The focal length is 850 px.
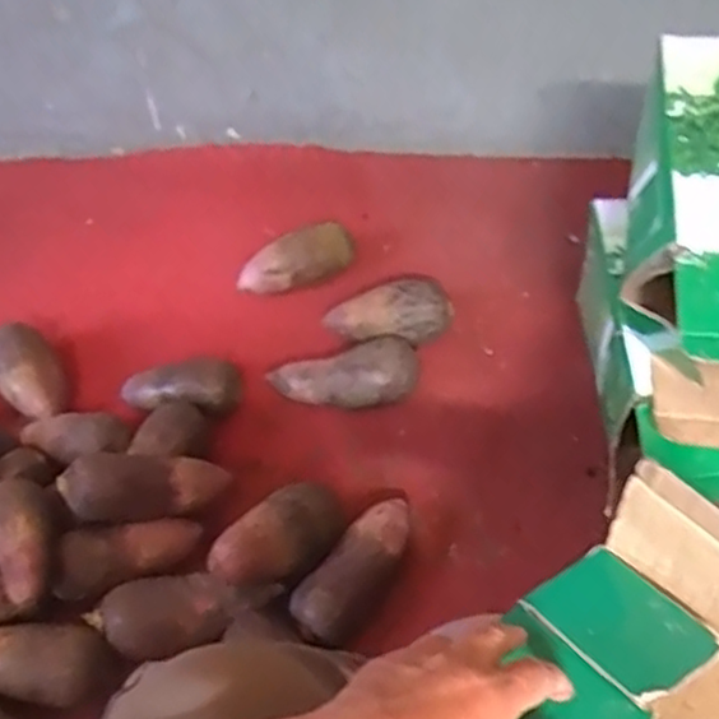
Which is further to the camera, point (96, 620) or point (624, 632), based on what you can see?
point (96, 620)

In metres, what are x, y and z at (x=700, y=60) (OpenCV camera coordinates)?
(0.284, -0.249, 0.714)

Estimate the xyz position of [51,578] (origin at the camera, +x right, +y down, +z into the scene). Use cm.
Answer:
(-30.1, 21.4, 82.3)

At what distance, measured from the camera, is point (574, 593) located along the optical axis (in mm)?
477

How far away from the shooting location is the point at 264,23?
1.22m

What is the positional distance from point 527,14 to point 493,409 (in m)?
0.58

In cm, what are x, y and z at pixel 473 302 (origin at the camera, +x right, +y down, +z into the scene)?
(15.4, -7.7, 115.0)

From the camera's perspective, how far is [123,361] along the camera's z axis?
3.860ft

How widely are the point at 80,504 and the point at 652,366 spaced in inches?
21.86

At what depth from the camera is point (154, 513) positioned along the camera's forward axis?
2.850 feet

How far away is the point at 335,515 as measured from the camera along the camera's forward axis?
0.87 metres

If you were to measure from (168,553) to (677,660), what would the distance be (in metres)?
0.59

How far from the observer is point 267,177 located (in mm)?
1304

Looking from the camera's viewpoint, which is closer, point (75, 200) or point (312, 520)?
point (312, 520)

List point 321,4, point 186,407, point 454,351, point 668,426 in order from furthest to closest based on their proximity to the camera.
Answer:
point 321,4 > point 454,351 > point 186,407 > point 668,426

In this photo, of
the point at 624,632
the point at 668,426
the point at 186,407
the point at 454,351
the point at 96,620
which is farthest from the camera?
the point at 454,351

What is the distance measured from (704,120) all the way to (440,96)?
2.260ft

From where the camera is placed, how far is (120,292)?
1198mm

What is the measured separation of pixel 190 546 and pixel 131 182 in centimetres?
60.6

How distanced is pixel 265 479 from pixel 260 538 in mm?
157

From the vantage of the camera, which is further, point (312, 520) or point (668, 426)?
point (312, 520)

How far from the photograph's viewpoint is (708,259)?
0.61 meters

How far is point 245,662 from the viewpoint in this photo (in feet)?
1.26
